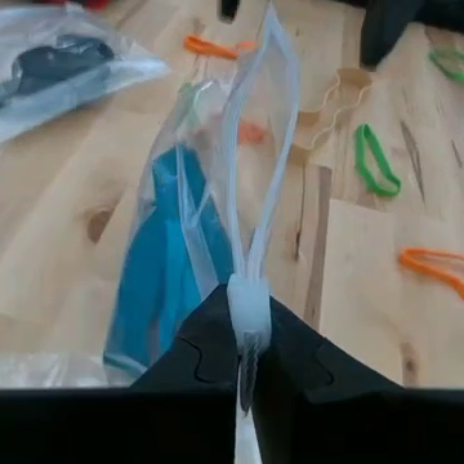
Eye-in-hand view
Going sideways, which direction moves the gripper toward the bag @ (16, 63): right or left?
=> Left.
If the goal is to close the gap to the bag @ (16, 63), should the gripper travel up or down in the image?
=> Up.
